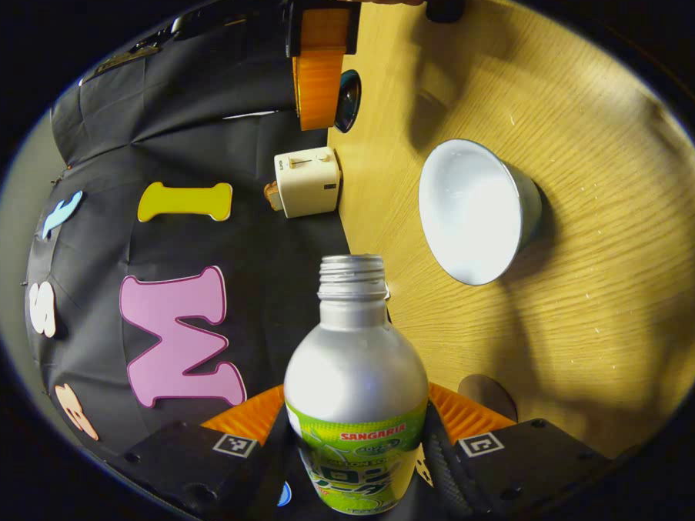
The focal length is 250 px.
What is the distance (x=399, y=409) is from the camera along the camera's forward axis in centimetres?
7.1

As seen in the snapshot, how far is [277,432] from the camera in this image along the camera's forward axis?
2.85 inches

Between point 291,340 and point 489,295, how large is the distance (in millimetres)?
474

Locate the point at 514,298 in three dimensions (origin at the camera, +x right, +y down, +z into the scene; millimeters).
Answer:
(126, 32, 153)

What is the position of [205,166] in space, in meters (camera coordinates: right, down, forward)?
(-0.490, -0.372, 0.692)

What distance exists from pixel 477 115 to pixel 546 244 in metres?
0.12

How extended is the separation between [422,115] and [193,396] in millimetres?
688

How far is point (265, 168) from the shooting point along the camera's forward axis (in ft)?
2.38

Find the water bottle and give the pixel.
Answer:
(355, 389)

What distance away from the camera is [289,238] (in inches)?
26.84

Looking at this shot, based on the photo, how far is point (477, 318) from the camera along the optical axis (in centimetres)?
20.3

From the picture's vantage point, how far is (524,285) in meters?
0.14

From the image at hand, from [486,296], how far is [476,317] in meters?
0.03

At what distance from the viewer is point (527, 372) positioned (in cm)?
13.6

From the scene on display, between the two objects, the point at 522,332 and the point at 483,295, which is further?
the point at 483,295

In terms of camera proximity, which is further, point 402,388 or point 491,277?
point 491,277

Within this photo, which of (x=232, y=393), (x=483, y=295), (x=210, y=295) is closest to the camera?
(x=483, y=295)

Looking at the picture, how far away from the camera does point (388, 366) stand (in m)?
0.08
